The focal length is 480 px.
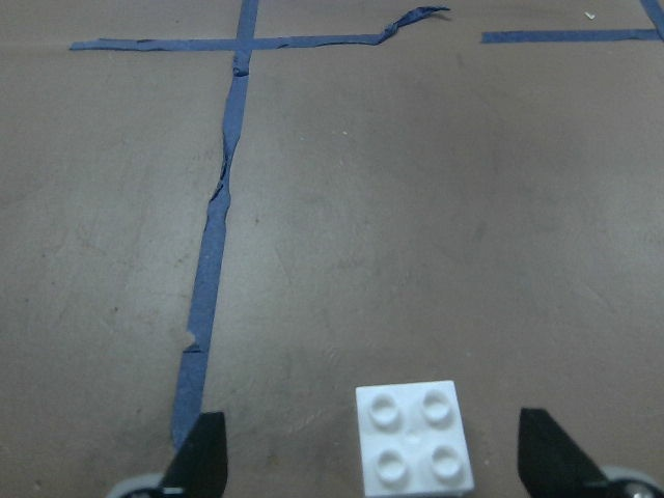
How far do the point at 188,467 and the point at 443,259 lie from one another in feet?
0.419

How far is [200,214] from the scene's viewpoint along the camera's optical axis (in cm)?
21.7

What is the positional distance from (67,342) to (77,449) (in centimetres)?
4.2

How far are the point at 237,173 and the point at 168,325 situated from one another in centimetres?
7.9

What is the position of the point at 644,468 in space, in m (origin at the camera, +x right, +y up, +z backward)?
(0.102, -0.074, -0.158)

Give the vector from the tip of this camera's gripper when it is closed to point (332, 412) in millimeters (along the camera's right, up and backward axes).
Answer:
(-13, 1, -11)

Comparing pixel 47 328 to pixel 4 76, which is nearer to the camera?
pixel 47 328

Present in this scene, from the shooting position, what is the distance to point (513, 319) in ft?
0.614

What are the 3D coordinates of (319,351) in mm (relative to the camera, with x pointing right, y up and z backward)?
(-7, -40, -183)

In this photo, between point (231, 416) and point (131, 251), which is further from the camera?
point (131, 251)

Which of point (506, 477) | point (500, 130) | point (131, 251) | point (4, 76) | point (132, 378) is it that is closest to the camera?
point (506, 477)

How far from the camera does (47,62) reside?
0.276 metres

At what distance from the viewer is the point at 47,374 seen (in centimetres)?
18.1

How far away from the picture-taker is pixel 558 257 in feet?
0.658

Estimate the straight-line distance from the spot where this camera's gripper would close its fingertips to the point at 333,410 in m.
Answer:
0.017

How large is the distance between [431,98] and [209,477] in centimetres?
20.4

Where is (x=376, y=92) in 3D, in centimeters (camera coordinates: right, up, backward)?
(2.0, 8.1, -25.5)

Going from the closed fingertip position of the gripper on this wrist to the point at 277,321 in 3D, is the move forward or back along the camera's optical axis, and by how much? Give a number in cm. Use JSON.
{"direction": "forward", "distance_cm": 3.0}

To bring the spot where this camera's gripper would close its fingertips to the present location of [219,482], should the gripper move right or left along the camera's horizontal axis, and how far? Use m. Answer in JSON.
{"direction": "left", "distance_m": 0.045}

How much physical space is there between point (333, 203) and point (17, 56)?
21.8cm

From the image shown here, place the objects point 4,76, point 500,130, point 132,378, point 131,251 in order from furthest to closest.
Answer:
1. point 4,76
2. point 500,130
3. point 131,251
4. point 132,378

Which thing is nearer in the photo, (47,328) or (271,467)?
(271,467)

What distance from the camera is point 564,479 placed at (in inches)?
4.60

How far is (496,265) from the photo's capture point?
0.200m

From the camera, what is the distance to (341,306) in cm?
19.2

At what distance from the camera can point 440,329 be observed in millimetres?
186
